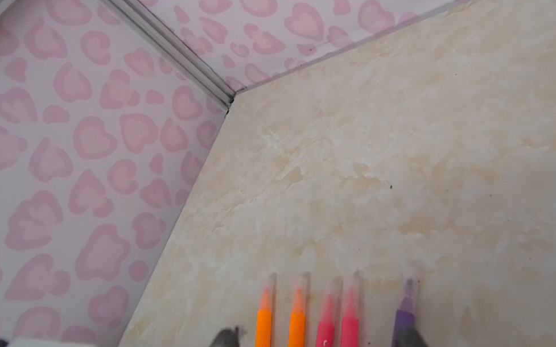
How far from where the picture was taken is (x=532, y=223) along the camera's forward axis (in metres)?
0.29

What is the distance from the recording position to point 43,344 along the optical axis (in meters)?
0.10

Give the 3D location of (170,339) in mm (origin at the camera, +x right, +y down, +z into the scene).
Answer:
(-136, 198, 538)

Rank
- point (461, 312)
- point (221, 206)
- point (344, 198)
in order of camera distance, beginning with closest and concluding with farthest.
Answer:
point (461, 312) → point (344, 198) → point (221, 206)

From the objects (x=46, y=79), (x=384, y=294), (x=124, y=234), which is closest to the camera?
(x=384, y=294)

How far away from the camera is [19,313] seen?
2.056 feet

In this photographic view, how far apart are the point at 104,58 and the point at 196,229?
35.2 cm

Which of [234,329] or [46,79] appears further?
[46,79]

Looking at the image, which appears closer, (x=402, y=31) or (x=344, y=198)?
(x=344, y=198)

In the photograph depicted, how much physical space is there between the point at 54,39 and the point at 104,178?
0.782ft

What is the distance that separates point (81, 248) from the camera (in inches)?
26.91

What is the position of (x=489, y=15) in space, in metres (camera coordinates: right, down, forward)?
(0.254, -0.177, 0.420)

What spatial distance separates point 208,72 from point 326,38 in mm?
300

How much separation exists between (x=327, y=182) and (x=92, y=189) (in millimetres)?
440

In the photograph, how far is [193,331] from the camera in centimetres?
51.4

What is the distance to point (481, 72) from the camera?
39.0 cm

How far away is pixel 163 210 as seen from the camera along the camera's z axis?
0.78 m

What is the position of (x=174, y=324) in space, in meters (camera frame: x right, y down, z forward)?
(-0.134, 0.184, 0.548)

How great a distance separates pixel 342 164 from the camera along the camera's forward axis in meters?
0.47

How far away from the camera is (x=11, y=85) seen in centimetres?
63.0

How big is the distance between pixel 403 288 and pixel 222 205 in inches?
13.69

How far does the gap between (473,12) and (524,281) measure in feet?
1.05
